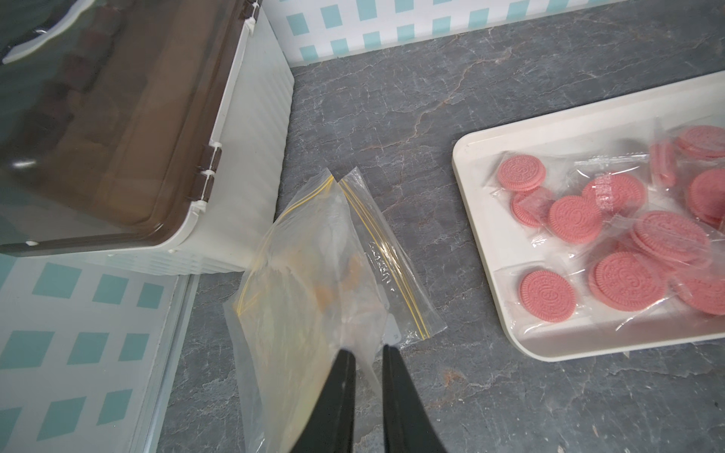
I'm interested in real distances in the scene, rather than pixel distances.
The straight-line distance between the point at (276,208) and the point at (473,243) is 25 cm.
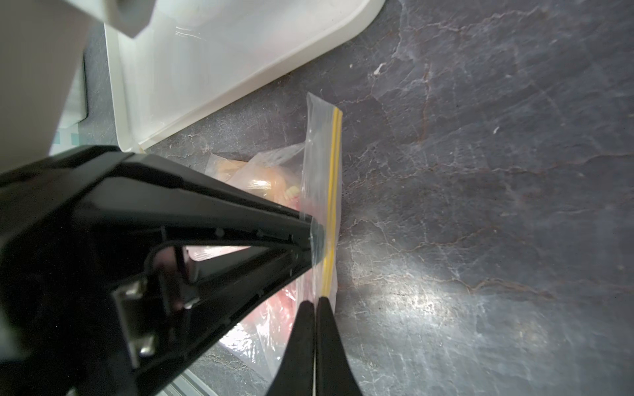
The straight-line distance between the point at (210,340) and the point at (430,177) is 13 cm.
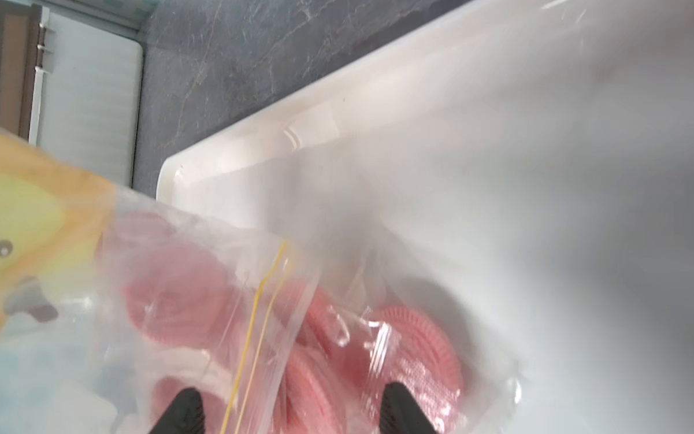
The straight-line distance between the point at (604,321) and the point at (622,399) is 2 cm.
